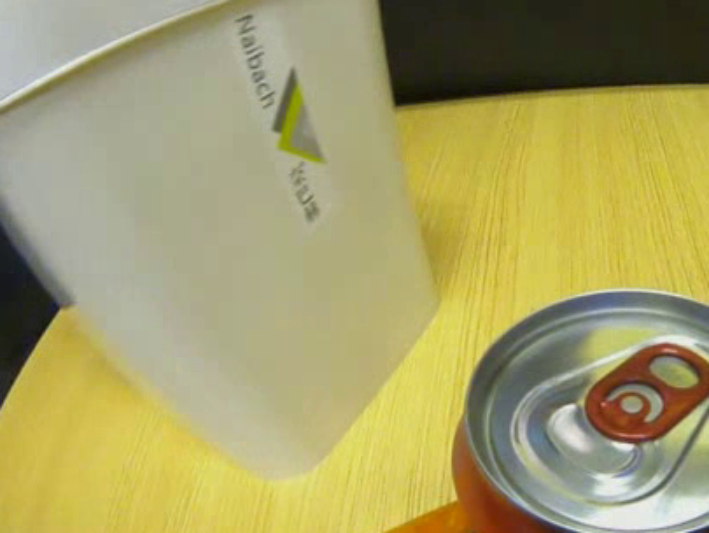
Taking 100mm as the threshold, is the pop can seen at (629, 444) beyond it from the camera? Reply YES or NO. NO
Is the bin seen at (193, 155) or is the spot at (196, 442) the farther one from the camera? the spot at (196, 442)
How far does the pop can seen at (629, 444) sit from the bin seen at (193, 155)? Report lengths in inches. ~6.8in
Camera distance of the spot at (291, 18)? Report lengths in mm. ~200mm
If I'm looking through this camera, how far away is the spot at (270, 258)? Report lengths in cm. ~23.3cm
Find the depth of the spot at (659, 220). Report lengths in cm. ~35.4cm
